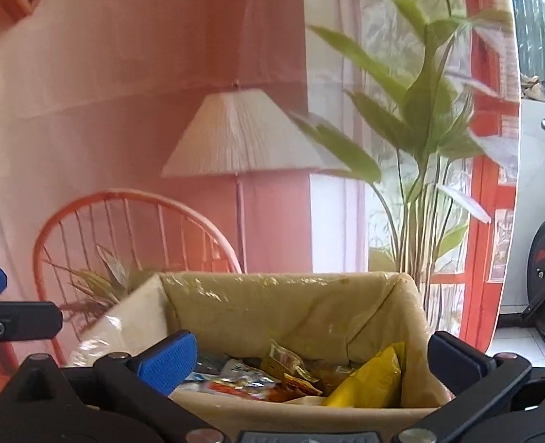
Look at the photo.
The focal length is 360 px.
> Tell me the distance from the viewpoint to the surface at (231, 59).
It's roughly 19.5 inches from the lens.
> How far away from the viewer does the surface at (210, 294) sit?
Roughly 16.6 inches from the viewpoint.
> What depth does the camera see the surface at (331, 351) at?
It's about 15.9 inches away.
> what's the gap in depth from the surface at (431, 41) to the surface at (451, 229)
Roughly 3.1 inches.
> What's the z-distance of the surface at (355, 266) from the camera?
It's about 23.4 inches away.
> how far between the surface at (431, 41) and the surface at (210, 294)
Estimated: 19.8 inches.
